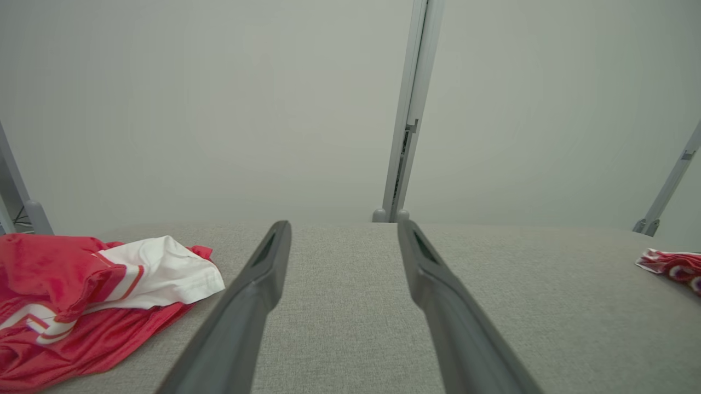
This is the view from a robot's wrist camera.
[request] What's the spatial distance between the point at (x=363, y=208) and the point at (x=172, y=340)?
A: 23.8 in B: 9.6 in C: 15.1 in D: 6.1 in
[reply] A
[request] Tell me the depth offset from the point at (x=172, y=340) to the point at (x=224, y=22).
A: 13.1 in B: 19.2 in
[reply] A
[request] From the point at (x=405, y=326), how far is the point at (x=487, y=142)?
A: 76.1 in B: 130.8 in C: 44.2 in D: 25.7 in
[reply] D
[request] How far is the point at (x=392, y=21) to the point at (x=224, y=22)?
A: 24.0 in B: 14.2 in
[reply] B
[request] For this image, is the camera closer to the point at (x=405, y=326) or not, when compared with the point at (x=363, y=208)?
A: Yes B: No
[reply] A
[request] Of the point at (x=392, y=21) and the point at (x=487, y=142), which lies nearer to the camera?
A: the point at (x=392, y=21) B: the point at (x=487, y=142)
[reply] A
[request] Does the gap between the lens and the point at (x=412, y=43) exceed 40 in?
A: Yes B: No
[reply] B
